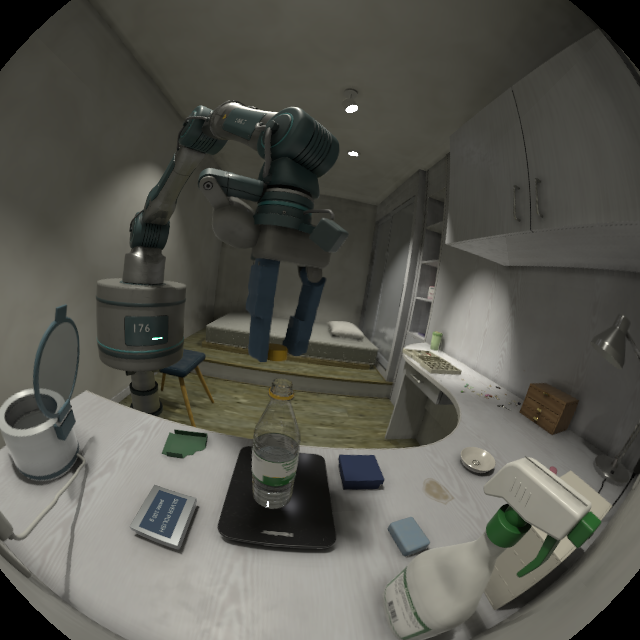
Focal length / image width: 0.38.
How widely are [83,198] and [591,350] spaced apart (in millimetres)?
2555

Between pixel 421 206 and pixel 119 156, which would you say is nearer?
pixel 119 156

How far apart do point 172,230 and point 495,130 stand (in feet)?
8.490

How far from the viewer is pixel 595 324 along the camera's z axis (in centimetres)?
50.0

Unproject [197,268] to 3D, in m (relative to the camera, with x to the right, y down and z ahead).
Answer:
(-1.571, -0.661, 2.820)

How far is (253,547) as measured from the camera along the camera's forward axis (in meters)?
0.225

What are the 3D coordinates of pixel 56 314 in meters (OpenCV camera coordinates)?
(-0.360, -0.008, 0.193)

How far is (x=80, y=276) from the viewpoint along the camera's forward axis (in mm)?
949

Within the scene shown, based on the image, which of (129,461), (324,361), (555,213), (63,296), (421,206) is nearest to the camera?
(129,461)

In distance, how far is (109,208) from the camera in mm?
1064

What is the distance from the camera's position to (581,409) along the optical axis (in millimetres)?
501

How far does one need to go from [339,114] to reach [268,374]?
7.981 ft

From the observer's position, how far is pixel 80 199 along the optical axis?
783 mm

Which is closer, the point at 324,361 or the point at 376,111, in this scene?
the point at 376,111

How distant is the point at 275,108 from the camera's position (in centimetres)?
143.4

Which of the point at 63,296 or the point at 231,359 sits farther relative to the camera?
the point at 231,359

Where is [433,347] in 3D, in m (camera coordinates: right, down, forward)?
(0.836, 0.202, 1.660)

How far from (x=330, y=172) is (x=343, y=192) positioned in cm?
68.8

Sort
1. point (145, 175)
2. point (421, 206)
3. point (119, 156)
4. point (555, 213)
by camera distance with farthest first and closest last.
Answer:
point (421, 206), point (145, 175), point (119, 156), point (555, 213)

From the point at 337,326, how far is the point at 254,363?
1.174m

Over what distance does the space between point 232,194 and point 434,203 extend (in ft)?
8.092

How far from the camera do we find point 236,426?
1.609m

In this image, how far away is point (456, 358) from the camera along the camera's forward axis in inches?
57.55
